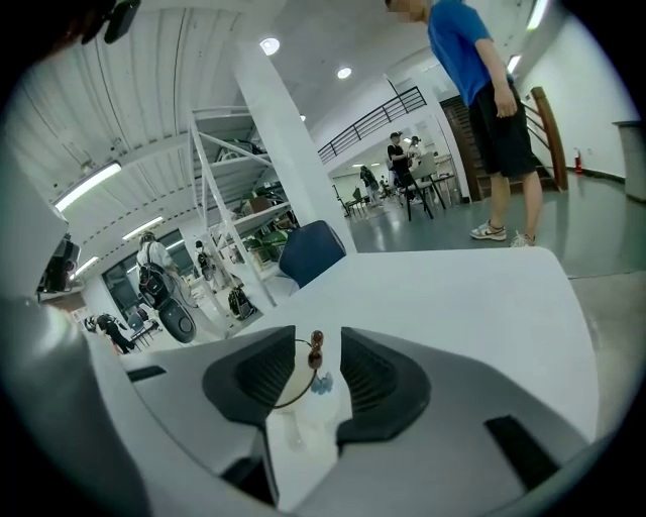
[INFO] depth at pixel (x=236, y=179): 119.4 cm
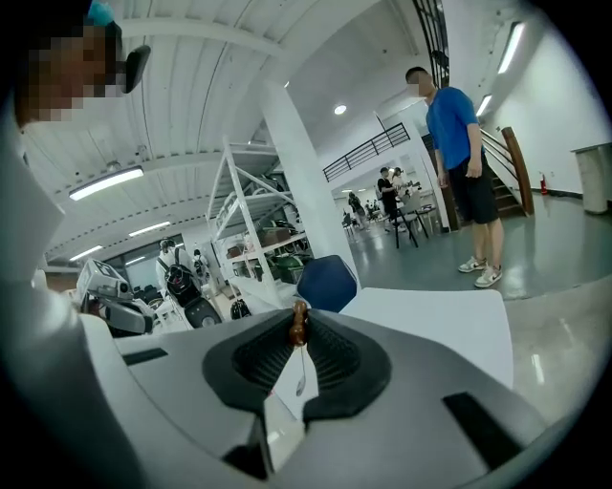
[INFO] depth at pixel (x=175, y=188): 254.7 cm
